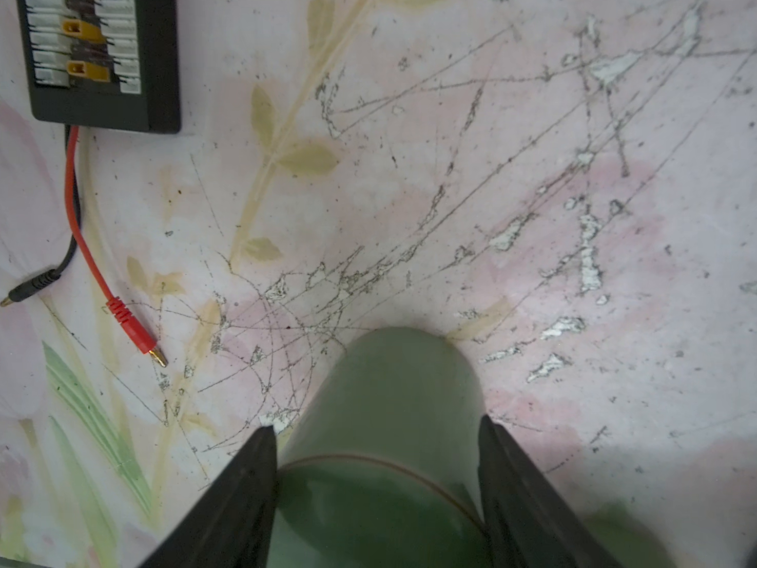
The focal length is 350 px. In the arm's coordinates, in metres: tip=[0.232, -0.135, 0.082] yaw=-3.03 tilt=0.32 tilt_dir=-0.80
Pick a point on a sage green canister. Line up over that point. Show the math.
Sage green canister: pixel (377, 481)
Going straight down, the gripper lands at: (379, 446)
Gap right in the image: about 0.001 m
Gap up in the image: about 0.000 m
Image right, in the arm's axes = (cos(yaw), sin(yaw)) = (cos(-3.03), sin(-3.03)) = (-0.994, -0.111)
Image up, in the arm's axes = (-sin(yaw), cos(yaw)) = (0.111, -0.994)
Move = gap right * image right + gap up * image up = 0.001 * (-0.994, -0.111) + 0.000 * (0.111, -0.994) = (-0.001, 0.000) m
Target = tip + move = (0.232, -0.135) + (-0.001, 0.000) = (0.231, -0.135) m
Length of the move = sqrt((-0.001)^2 + 0.000^2) = 0.001 m
Lined up before the move (within 0.02 m)? 0.001 < 0.02, so yes
